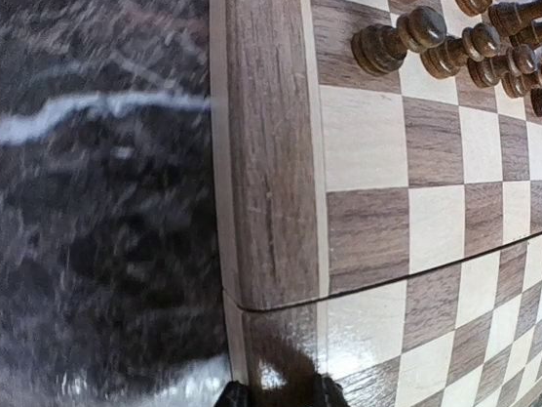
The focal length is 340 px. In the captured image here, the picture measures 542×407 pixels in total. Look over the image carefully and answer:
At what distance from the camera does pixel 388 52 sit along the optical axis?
0.290 feet

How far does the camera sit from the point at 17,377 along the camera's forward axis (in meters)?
0.080

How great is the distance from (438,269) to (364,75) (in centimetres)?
7.3

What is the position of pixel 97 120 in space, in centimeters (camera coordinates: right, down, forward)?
(-5.2, -2.5, 9.0)

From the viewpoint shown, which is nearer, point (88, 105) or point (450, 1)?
point (88, 105)

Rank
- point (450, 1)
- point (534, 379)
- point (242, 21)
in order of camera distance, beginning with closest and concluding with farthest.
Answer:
point (242, 21) < point (450, 1) < point (534, 379)

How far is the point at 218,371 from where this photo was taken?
0.107 meters

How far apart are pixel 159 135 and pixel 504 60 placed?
0.139 meters

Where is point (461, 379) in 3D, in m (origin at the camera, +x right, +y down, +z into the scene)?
(0.090, 0.082, 0.125)

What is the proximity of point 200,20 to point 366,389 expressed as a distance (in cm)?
13.8

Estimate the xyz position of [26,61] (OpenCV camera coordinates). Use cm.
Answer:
(-7.6, -4.5, 7.9)

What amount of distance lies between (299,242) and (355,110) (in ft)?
0.136

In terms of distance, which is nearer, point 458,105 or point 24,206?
point 24,206

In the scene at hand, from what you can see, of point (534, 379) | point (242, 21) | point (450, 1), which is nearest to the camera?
point (242, 21)

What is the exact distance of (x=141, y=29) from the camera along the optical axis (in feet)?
0.302

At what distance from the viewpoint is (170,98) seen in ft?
0.319

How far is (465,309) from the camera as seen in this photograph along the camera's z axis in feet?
0.391

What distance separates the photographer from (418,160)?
0.341ft

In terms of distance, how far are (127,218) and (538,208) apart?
0.197m

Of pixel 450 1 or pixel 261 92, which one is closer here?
pixel 261 92

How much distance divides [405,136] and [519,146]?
0.280 ft

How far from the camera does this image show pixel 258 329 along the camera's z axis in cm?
8.4

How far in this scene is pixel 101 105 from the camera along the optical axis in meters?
0.090
